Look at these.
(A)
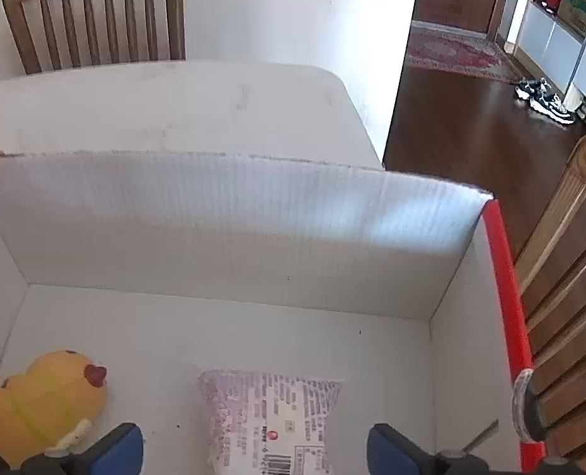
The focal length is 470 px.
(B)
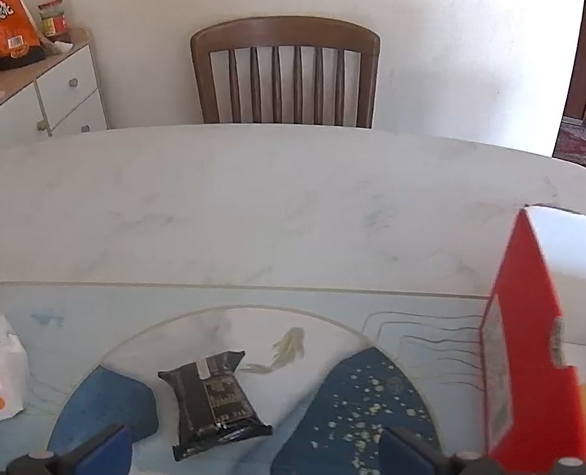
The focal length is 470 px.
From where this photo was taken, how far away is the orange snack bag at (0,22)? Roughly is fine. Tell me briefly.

Close to 88 centimeters.

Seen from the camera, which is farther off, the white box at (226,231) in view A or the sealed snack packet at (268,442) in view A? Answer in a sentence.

The white box is deeper.

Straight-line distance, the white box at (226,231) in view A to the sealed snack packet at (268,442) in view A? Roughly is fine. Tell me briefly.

Around 11 centimeters, point to point.

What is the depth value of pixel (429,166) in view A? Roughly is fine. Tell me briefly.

Roughly 169 centimeters.

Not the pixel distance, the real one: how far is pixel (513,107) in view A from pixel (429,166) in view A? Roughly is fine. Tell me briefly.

About 83 centimeters apart.

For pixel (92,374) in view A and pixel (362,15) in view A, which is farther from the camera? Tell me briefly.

pixel (362,15) in view A

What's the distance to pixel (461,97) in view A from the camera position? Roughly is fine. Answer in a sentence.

The depth is 208 centimeters.

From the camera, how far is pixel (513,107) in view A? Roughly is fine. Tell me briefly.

About 210 centimeters from the camera.

